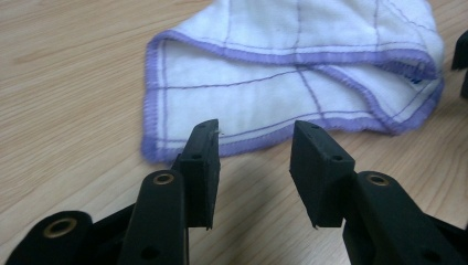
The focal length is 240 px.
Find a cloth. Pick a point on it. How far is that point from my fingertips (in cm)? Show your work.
Where the fingertips would meet: at (254, 148), depth ≈ 11.4 cm
Cloth: at (287, 83), depth ≈ 14.2 cm
Ahead = object depth − fingertip depth = 14.2 − 11.4 = 2.8 cm
Right of the fingertips ≈ 2.2 cm
Down from the fingertips ≈ -3.7 cm
Total distance = √(ahead² + right² + down²) = √(2.8² + 2.2² + (-3.7)²) = 5.1 cm
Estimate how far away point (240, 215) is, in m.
0.11
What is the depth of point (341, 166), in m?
0.07
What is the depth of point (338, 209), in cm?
7.5
